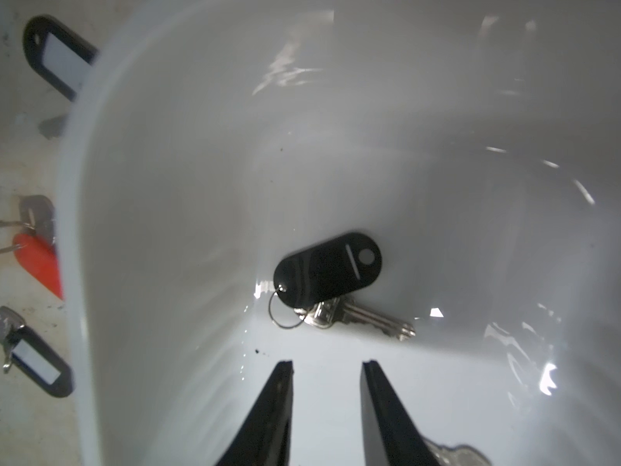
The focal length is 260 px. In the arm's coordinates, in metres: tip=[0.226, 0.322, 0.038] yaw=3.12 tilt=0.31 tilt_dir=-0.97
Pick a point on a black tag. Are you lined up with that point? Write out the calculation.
Black tag: pixel (327, 268)
Where the gripper would land: (326, 336)
Offset right in the picture ~ 0.000 m
Offset up in the picture ~ 0.031 m
Picture right, in the arm's axes = (cos(yaw), sin(yaw)) = (cos(3.12), sin(3.12)) = (-1.000, 0.022)
Picture up, in the arm's axes = (-sin(yaw), cos(yaw)) = (-0.022, -1.000)
Move = offset right * picture right + offset up * picture up = 0.000 * (-1.000, 0.022) + 0.031 * (-0.022, -1.000) = (-0.001, -0.031) m
Goal = tip + move = (0.226, 0.322) + (-0.001, -0.031) = (0.225, 0.291) m
Distance to move = sqrt((-0.001)**2 + (-0.031)**2) = 0.031 m
Lined up (within 0.02 m)? 0.031 >= 0.02, so no
